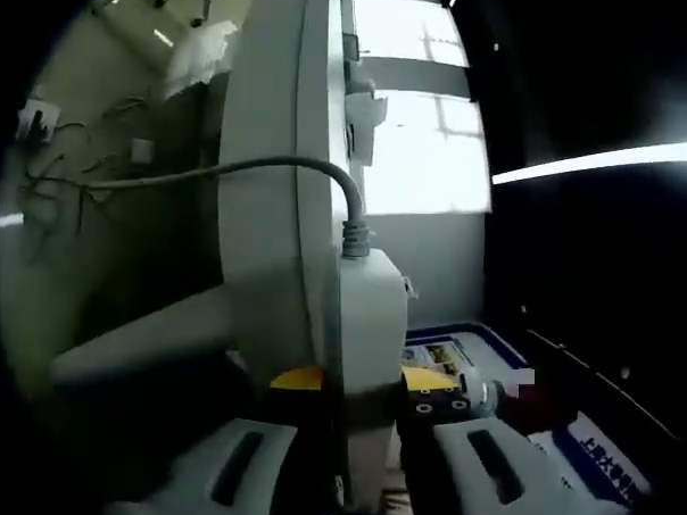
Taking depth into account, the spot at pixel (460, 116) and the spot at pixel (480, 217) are 4.6 ft apart.
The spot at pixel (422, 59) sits 7.7 ft from the camera.
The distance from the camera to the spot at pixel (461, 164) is 8.5 ft.
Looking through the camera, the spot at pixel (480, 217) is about 8.8 ft away.
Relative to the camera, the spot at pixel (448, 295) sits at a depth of 9.4 ft.
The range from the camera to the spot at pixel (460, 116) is 8.2 ft.
